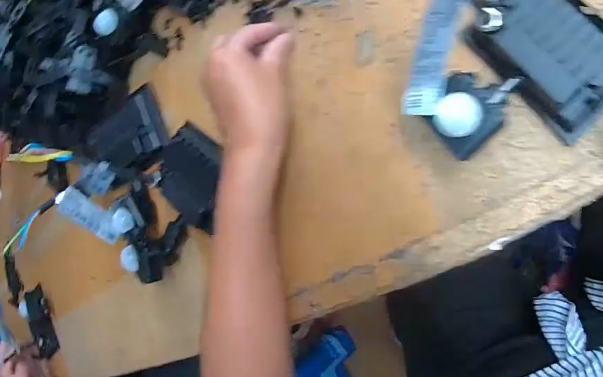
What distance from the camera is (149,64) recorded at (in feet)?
1.45

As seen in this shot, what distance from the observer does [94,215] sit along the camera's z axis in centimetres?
40.2

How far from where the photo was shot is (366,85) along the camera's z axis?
0.31m

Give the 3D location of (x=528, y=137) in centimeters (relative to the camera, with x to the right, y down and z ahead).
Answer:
(14.4, -3.2, 24.4)

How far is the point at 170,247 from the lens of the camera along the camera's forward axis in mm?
374

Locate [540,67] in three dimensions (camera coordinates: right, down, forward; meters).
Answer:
(0.141, -0.073, 0.219)

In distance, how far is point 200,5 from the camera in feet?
1.31

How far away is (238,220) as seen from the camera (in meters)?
0.29

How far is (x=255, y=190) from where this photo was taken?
0.956 ft

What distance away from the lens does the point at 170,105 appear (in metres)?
0.42

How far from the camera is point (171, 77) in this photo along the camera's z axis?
0.42 metres

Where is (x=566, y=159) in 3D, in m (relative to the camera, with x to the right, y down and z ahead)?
(0.162, -0.016, 0.227)
